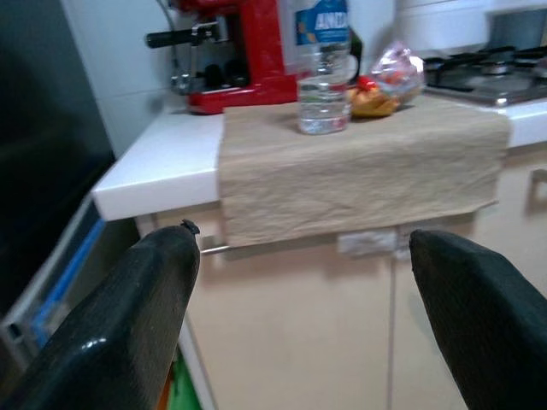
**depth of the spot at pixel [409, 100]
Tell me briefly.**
47.6 centimeters.

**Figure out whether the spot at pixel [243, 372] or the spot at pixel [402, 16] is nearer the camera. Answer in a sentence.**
The spot at pixel [243, 372] is in front.

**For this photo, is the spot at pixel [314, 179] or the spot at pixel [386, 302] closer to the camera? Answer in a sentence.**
The spot at pixel [314, 179] is in front.

